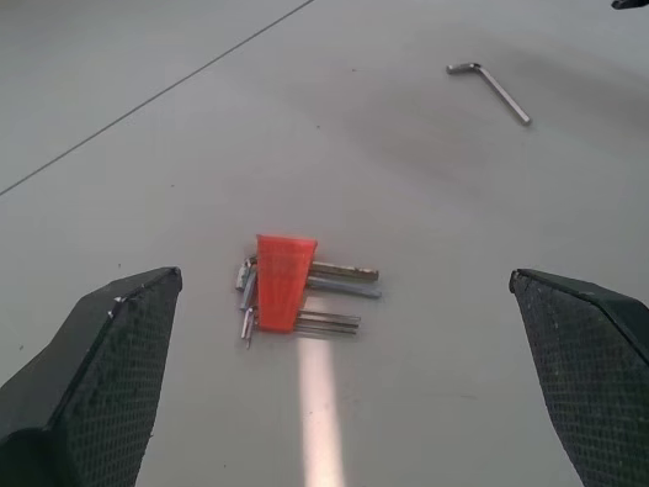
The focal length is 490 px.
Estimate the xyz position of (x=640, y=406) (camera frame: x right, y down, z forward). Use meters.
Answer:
(0.042, 0.022, 0.066)

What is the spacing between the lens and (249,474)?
172 millimetres

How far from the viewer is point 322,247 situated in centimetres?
24.2

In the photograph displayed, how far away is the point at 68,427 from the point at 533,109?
0.332 metres

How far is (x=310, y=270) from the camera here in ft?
0.764

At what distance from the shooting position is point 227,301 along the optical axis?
0.219m

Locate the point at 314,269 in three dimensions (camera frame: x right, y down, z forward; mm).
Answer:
(-5, 12, 233)

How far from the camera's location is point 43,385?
60 millimetres

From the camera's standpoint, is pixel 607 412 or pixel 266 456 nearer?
pixel 607 412

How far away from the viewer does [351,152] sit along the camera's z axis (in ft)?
0.933

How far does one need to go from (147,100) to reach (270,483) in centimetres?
23.2

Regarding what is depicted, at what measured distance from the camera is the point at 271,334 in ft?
0.693

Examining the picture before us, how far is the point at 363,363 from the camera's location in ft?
0.682

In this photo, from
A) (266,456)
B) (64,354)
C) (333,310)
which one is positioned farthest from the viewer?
(333,310)

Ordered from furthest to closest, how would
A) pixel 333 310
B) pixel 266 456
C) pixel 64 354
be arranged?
pixel 333 310 > pixel 266 456 > pixel 64 354

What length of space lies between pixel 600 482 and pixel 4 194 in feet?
0.896

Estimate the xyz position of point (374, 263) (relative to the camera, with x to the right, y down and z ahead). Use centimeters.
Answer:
(2.5, 1.0, 24.0)

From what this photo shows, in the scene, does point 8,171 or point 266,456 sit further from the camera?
point 8,171

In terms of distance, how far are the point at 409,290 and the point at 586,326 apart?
6.02 inches

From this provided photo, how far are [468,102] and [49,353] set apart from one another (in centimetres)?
30.7

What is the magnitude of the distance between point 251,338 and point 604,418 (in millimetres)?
154

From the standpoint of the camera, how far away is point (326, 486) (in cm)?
17.5
